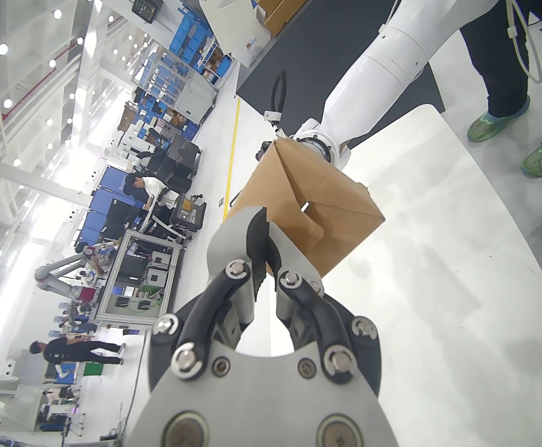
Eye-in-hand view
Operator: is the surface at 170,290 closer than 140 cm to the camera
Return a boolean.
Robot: false
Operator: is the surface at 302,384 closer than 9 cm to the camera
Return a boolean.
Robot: true
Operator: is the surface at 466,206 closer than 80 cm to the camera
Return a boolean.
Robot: true
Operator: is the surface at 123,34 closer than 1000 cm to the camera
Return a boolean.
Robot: true
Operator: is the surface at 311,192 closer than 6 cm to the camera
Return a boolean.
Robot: false
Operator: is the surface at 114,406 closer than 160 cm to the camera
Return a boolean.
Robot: false
